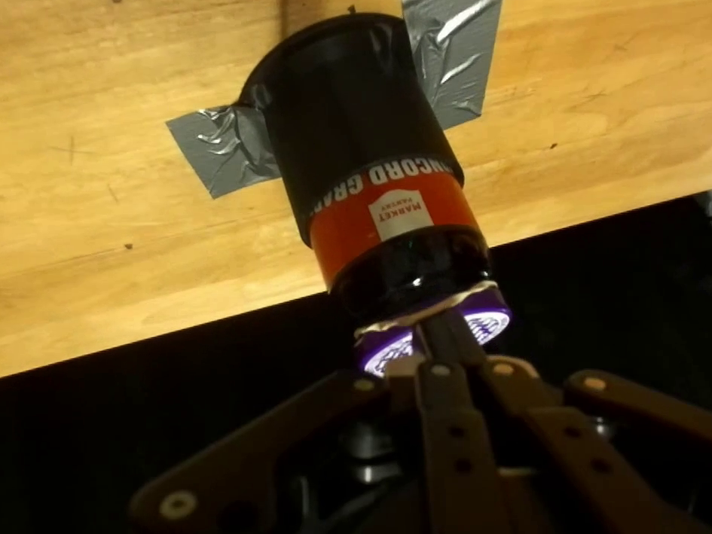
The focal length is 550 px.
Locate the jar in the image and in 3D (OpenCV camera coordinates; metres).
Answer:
(395, 209), at (0.015, -0.022, 0.209)

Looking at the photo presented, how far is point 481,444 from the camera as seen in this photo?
0.094 meters

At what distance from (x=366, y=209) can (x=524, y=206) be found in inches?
11.24

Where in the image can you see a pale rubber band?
[388,324]

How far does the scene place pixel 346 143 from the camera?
0.222m

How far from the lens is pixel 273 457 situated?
9.6 cm

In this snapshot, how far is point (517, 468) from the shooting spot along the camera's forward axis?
102 mm

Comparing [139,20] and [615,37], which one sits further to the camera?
[615,37]

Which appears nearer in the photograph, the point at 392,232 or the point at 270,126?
the point at 392,232

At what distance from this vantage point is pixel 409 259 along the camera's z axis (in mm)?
204

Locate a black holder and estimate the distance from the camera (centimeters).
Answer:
(349, 108), 22.6 centimeters

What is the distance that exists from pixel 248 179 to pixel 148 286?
4.95 inches

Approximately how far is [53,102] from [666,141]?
42.5 cm

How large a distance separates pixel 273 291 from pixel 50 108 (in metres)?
0.247

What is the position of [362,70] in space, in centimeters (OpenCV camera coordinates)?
(0.2, -8.3, 23.3)

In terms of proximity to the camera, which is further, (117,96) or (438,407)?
(117,96)

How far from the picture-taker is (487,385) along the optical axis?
0.404 feet

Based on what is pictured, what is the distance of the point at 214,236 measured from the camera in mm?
351

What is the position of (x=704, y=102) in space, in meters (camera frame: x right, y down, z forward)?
(0.246, -0.117, 0.400)

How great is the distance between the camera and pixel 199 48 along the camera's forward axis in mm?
224
